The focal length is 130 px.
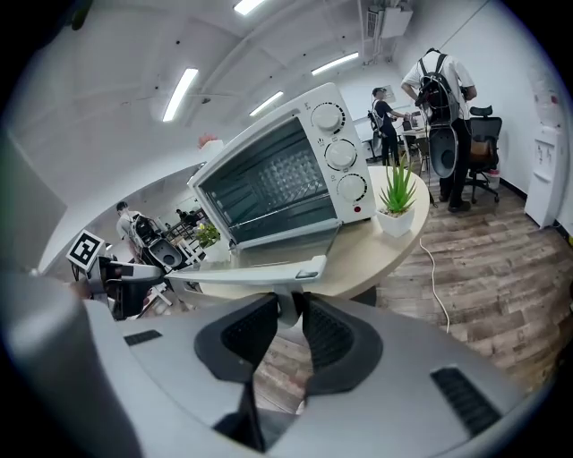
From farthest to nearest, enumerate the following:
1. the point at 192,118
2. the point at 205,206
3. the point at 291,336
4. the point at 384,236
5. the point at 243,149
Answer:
the point at 192,118
the point at 291,336
the point at 205,206
the point at 243,149
the point at 384,236

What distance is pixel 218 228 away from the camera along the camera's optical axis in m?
0.386

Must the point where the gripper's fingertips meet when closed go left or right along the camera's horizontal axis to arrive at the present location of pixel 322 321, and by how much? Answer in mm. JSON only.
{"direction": "right", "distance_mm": 28}

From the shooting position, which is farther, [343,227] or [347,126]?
[343,227]

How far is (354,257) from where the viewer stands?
0.703 feet

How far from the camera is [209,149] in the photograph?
28.6cm

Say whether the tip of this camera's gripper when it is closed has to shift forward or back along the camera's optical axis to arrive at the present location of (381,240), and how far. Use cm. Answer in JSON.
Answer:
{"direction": "forward", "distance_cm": 10.8}

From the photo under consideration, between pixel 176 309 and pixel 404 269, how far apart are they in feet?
9.401

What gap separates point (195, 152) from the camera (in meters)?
3.030

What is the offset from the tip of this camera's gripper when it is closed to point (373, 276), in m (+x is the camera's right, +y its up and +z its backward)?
(0.125, -0.017, -0.063)

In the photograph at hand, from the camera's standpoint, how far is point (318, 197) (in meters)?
0.291

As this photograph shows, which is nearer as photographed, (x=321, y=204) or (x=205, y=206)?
(x=321, y=204)

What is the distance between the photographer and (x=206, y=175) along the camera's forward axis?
11.87 inches

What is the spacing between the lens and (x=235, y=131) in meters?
3.812

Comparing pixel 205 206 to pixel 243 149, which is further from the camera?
pixel 205 206

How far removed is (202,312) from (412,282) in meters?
1.139

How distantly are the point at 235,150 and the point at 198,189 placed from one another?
175 millimetres

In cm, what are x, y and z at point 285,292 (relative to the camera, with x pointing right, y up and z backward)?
(-0.4, -5.1, -10.1)

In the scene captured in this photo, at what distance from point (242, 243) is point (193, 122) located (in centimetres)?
467.2

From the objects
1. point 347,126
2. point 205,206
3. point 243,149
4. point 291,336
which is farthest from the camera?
point 291,336

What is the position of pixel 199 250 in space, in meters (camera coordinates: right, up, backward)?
(-2.251, -0.580, -2.951)

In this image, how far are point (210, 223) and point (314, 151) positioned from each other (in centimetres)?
41.4

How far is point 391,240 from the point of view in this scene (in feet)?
0.664

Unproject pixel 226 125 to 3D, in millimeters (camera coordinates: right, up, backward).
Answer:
(-2082, 3294, -3531)

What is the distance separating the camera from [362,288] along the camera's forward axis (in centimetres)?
17.2

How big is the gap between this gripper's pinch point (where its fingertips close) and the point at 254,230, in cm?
30.3

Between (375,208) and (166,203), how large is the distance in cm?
502.9
